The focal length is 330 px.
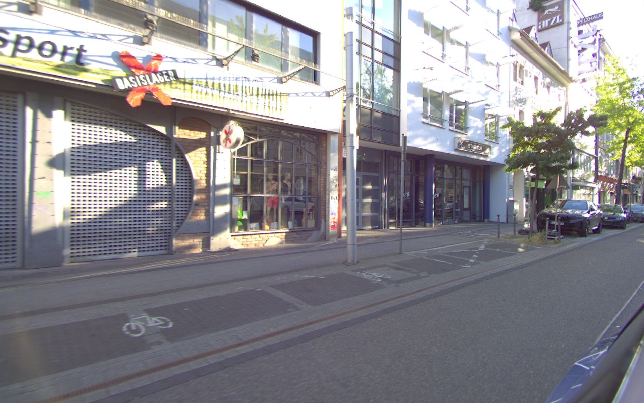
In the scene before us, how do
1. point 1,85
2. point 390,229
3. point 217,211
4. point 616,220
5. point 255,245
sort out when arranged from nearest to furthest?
point 1,85
point 217,211
point 255,245
point 390,229
point 616,220

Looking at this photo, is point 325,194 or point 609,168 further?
point 609,168

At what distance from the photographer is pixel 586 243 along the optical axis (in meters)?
11.9

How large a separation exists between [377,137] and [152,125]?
8338 millimetres

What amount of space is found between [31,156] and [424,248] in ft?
32.1

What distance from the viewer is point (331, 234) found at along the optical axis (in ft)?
37.0

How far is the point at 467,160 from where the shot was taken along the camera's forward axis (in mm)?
19886

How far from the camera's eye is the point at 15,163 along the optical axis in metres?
6.64

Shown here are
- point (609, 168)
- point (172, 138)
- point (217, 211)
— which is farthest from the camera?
point (609, 168)

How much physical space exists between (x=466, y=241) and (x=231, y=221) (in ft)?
26.2

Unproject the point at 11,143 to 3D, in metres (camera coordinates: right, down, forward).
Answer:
(-6.06, -1.03, 6.60)

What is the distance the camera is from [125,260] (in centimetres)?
747

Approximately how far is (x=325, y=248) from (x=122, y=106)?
6.19 m

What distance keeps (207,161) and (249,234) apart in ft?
7.72

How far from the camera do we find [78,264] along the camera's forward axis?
6996mm

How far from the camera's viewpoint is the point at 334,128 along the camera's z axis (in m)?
11.1

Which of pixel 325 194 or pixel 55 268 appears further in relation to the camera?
pixel 325 194

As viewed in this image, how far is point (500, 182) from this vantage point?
2138cm

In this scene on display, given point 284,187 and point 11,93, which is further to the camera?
point 284,187

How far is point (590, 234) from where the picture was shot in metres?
15.2

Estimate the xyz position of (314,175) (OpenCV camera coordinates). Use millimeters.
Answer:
(-107, -764, 11835)

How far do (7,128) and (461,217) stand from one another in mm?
20072

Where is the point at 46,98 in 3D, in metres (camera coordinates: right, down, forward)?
(-5.52, -1.93, 6.77)
